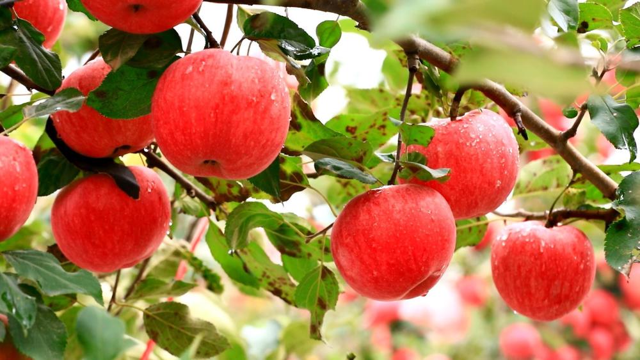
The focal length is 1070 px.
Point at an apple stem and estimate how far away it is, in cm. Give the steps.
Pixel: (405, 102)
Opposite edges: (392, 184), (414, 52)
Size in pixels = sqrt((414 - 392)**2 + (184 - 52)**2) = 134 px
Real size ~ 8.8 cm
Depth = focal length * real size / size in pixels = 1070 * 8.8 / 134 = 70.3 cm
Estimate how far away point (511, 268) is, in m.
0.830
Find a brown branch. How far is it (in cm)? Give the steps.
Pixel: (565, 215)
Opposite edges: (495, 213), (619, 215)
Size in pixels = sqrt((619 - 495)**2 + (215 - 213)**2) = 124 px
Real size ~ 9.8 cm
Depth = focal length * real size / size in pixels = 1070 * 9.8 / 124 = 84.6 cm
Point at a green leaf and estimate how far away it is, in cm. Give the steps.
Pixel: (125, 93)
Opposite edges: (91, 107), (161, 74)
Size in pixels = sqrt((161 - 91)**2 + (107 - 74)**2) = 77 px
Real size ~ 4.8 cm
Depth = focal length * real size / size in pixels = 1070 * 4.8 / 77 = 66.7 cm
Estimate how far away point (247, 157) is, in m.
0.628
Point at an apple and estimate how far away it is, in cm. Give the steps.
Pixel: (220, 114)
Opposite edges: (151, 108), (288, 121)
Size in pixels = sqrt((288 - 151)**2 + (121 - 108)**2) = 138 px
Real size ~ 8.1 cm
Depth = focal length * real size / size in pixels = 1070 * 8.1 / 138 = 62.8 cm
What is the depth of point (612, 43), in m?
0.812
